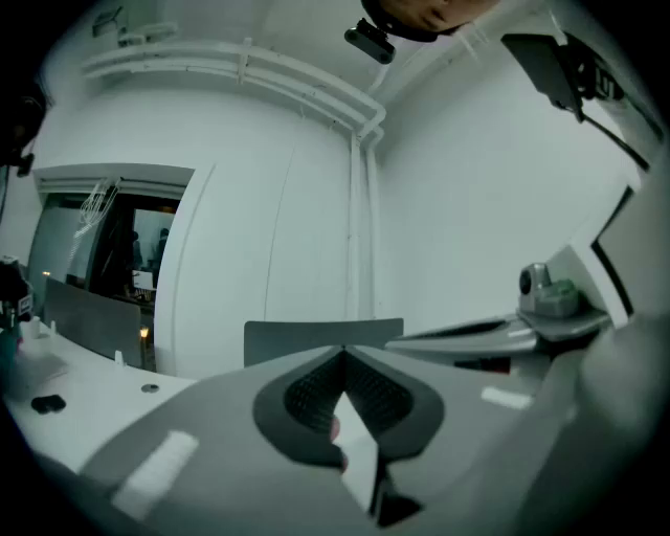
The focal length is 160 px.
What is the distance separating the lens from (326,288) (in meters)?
0.959

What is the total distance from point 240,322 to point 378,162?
179.5 centimetres

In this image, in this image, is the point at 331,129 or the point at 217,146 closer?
the point at 217,146

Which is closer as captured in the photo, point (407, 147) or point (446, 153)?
point (446, 153)

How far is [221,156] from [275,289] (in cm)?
89.9

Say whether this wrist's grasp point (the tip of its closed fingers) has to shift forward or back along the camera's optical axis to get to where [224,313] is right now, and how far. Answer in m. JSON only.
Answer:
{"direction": "forward", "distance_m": 0.532}

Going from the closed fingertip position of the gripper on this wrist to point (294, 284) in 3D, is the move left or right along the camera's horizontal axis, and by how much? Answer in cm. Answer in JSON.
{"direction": "left", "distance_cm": 24.4}

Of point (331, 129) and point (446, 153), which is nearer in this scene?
point (446, 153)

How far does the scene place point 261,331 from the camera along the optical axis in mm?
510

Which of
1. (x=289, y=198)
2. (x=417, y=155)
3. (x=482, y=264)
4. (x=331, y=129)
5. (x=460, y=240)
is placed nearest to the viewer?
(x=482, y=264)

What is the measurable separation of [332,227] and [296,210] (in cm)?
26.6

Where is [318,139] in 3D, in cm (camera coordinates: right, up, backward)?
(-16.1, 113.8, -117.5)

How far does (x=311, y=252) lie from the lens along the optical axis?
0.951m

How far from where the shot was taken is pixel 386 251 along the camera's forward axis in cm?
116.5

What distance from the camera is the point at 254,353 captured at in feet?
1.588

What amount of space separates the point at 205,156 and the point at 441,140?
1.651 m

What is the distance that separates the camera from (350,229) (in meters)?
1.084

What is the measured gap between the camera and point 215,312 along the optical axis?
2.034 feet

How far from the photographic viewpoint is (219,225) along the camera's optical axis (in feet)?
2.268

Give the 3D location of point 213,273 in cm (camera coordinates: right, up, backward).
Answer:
(-59.5, -3.1, -64.5)

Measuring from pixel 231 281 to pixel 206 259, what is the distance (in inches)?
6.56

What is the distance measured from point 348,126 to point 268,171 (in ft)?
3.475

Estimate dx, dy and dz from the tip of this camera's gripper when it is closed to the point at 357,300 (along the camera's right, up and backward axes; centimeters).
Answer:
(11.6, -14.9, -82.2)

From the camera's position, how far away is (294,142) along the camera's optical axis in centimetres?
103.5

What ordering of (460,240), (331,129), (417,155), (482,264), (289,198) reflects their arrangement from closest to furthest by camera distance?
(482,264), (460,240), (289,198), (417,155), (331,129)

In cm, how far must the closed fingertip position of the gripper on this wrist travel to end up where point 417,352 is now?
4.9

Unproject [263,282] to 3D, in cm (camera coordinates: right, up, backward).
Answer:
(-38.2, -7.7, -77.3)
